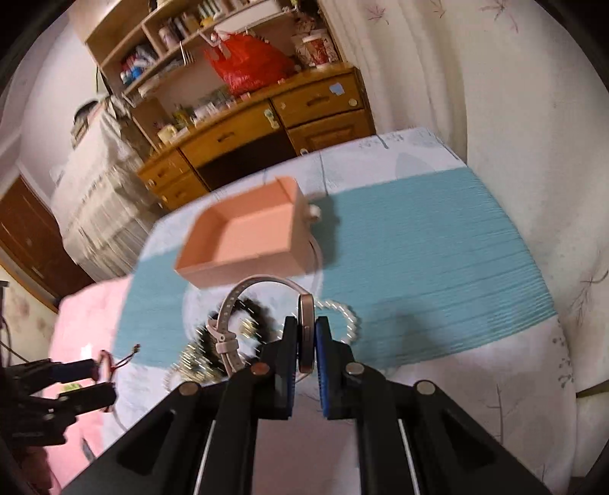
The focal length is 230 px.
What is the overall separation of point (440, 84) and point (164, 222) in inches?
25.94

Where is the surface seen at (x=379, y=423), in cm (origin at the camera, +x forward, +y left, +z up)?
(5.2, -2.1, -4.6)

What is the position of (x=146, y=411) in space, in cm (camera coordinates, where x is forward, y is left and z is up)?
(21.5, 22.0, -20.6)

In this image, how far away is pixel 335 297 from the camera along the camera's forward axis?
0.223 metres

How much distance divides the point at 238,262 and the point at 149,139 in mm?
1394

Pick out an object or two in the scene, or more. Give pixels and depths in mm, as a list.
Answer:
- pink-strapped watch (306, 331): 117 mm

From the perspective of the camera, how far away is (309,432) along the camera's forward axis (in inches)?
6.18

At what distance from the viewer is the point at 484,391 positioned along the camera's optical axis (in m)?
0.121

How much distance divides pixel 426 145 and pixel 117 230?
1.668 meters

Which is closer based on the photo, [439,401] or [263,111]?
[439,401]

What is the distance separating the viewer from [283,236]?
29.9 cm

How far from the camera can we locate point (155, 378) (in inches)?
9.53

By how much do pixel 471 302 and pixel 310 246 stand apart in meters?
0.186

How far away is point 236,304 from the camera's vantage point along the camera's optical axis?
0.838ft

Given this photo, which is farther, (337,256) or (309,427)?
(337,256)

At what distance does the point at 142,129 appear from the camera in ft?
3.167

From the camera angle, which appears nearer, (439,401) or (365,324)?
(439,401)

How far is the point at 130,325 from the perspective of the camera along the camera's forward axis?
0.328 metres
